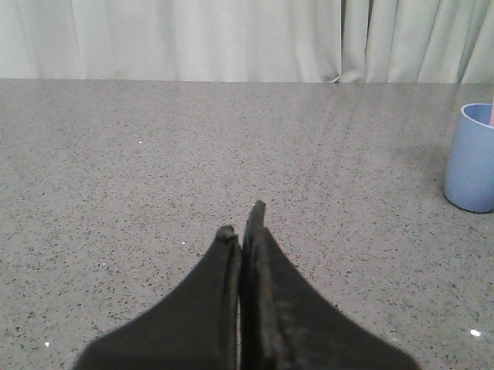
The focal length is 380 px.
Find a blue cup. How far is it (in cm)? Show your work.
Position in the image: (471, 158)
Edge pixels: (469, 104), (469, 210)
Span in pixels = 210 - 104 = 106 px
True span ≈ 11.7 cm
Depth = focal length × true span / span in pixels = 380 × 11.7 / 106 = 41.9 cm
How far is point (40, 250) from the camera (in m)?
0.35
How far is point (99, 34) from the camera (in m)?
0.71
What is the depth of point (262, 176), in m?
0.47
